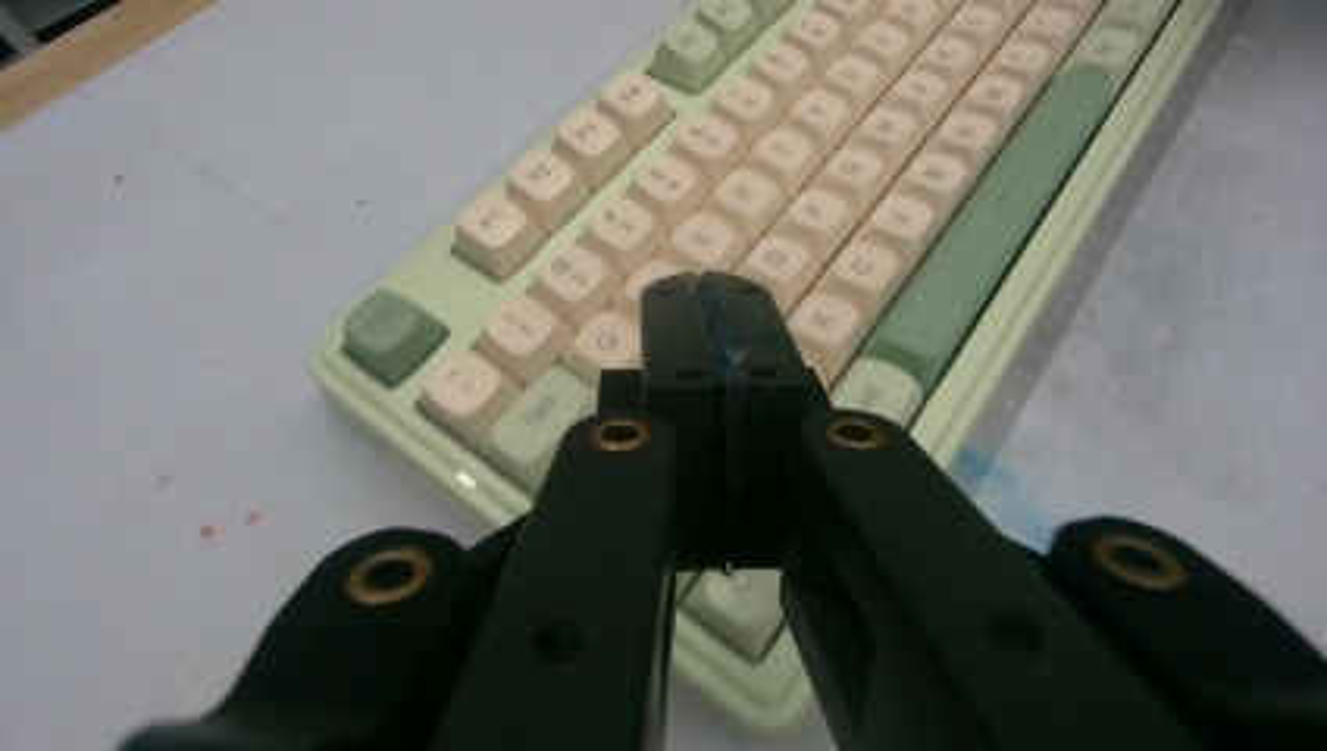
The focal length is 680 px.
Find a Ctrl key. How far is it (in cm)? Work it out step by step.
Position in the image: (392, 336)
Opposite edges: (355, 308), (421, 361)
Size in pixels = √((421 − 355)² + (361 − 308)²) = 85 px
Actual size ≈ 2.0 cm
Depth = focal length × actual size / size in pixels = 680 × 2.0 / 85 = 16.0 cm
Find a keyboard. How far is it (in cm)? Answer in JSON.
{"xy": [859, 151], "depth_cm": 18.3}
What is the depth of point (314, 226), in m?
0.235
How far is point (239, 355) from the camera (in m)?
0.208
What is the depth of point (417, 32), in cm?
29.1
